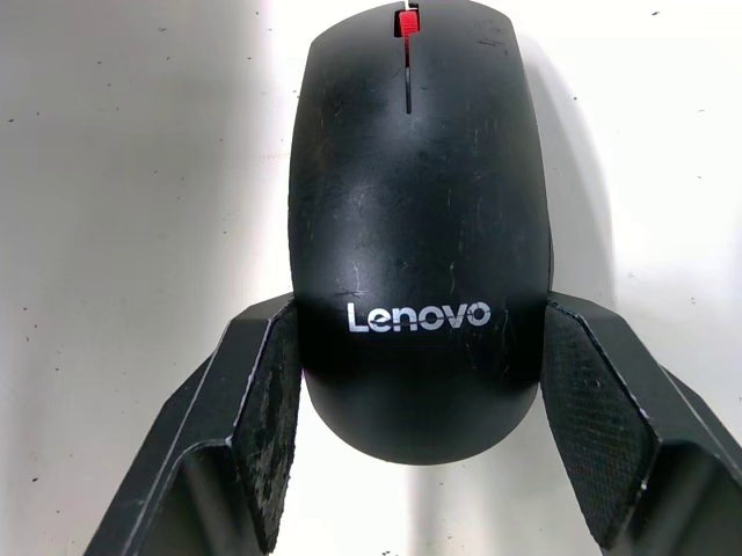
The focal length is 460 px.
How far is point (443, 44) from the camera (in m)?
0.10
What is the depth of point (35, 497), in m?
0.12
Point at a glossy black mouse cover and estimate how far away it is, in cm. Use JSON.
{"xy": [419, 219], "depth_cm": 8.4}
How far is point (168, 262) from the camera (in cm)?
12.6
